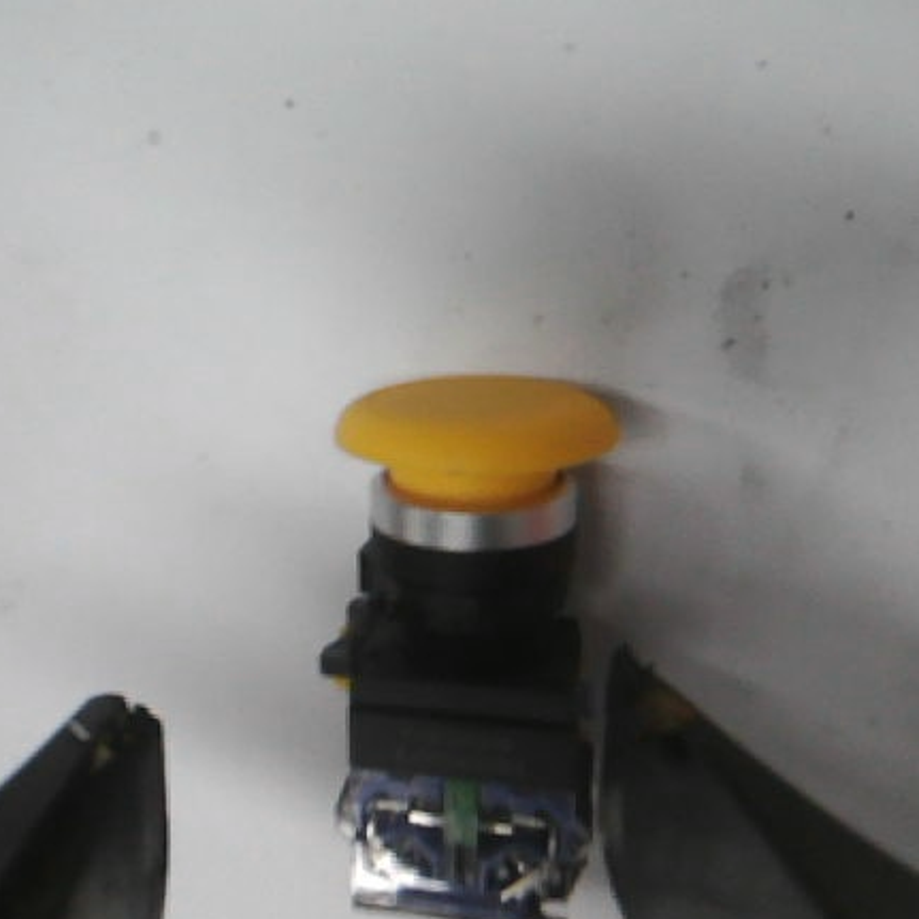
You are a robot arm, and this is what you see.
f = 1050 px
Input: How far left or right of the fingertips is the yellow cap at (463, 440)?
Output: right: 0.011 m
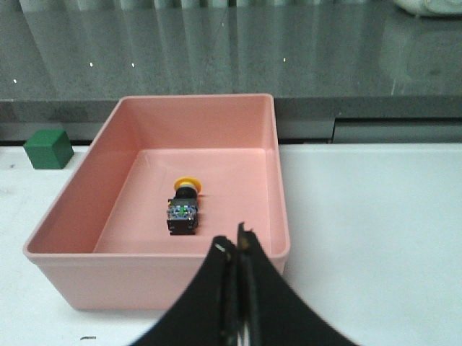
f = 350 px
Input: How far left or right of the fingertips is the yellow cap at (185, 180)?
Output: left: 0.066 m
